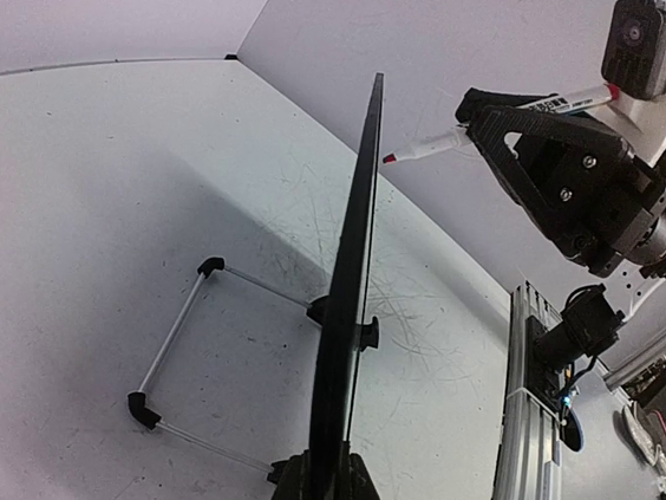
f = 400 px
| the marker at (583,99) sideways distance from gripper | 127 mm right |
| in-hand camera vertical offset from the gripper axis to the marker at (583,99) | 91 mm up |
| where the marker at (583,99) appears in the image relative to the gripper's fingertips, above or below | above |
